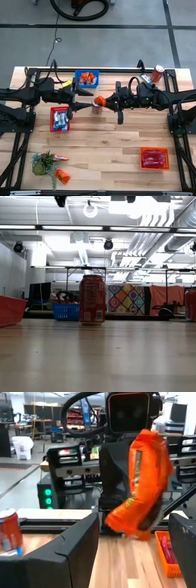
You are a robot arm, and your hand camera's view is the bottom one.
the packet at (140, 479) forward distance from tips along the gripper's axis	0.02 meters
